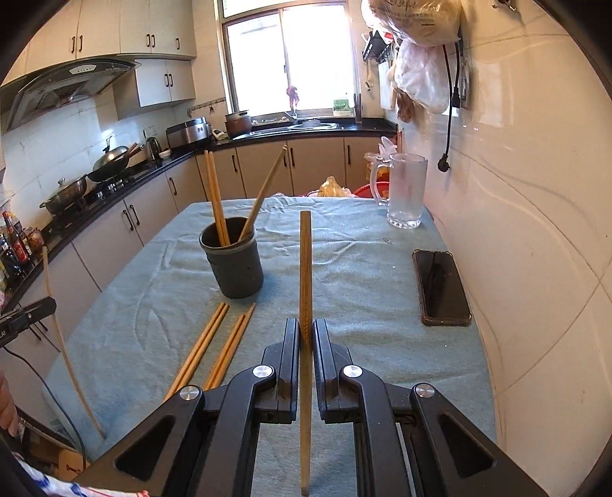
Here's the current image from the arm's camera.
> Assess if pixel (376,270) is at a larger distance from the camera than pixel (247,263). Reply YES or NO.
YES.
> How far away from the viewer does pixel (384,377) sit (inches)?
9.0 inches.
> Can you measure pixel (369,145) to pixel (418,163) (inches)?
42.3 inches.
> Pixel (369,145) or pixel (181,399): which one is farther away from the camera?
Pixel (369,145).
> In this picture, how far from the camera is pixel (418,163) (inches)?
14.8 inches.
